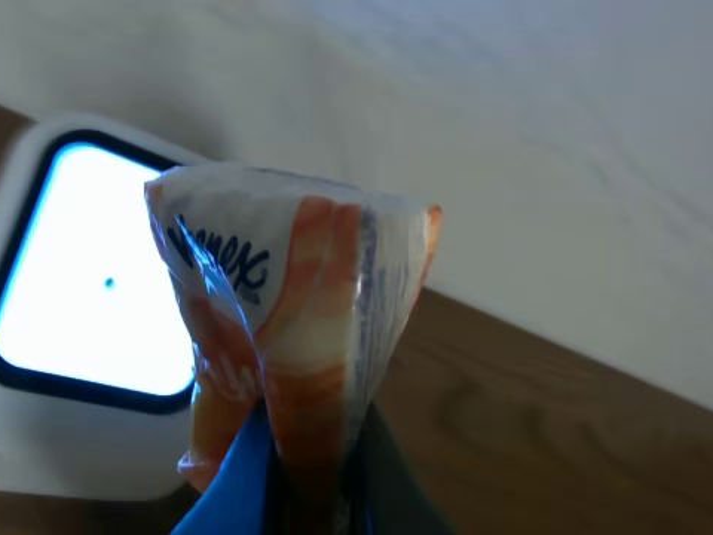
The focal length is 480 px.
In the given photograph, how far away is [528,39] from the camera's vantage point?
0.185 metres

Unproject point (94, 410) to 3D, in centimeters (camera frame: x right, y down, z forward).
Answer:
(-7.8, 4.3, 13.5)

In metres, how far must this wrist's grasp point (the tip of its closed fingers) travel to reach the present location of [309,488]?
0.017

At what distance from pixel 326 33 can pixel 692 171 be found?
188 millimetres

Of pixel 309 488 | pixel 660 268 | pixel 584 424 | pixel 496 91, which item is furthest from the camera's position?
pixel 584 424

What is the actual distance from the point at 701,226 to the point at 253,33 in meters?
0.259

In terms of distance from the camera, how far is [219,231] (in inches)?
3.08

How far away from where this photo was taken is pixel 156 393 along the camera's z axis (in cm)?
14.7

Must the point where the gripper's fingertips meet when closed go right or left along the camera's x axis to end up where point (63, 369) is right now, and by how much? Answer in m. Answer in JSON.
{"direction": "left", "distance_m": 0.075}

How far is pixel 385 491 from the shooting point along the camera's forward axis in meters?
0.062

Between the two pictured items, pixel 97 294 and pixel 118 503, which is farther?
pixel 118 503

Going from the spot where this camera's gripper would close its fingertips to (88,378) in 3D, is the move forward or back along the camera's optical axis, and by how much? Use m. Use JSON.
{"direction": "forward", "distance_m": 0.041}

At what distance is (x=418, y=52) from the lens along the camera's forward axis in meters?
0.190

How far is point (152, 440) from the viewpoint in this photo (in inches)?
5.62

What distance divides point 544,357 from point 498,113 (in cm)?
27.0

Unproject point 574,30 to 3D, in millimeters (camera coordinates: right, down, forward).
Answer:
(79, -87, 183)

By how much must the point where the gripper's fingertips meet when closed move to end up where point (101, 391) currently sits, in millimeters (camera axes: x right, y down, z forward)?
(-67, 3, 43)

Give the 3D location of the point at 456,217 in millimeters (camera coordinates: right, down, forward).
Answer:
(55, -28, 277)

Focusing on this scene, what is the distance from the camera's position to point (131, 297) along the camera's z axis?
0.145 m

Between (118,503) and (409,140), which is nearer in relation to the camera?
(118,503)

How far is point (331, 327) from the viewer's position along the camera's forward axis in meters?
0.072

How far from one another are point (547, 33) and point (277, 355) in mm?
170

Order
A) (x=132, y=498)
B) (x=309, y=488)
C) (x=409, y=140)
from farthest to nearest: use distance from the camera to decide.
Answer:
(x=409, y=140), (x=132, y=498), (x=309, y=488)

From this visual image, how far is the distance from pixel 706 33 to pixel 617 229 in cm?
11.8

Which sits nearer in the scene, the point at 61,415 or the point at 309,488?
the point at 309,488

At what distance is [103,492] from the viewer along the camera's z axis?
0.552 ft

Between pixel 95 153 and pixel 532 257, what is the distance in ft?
0.830
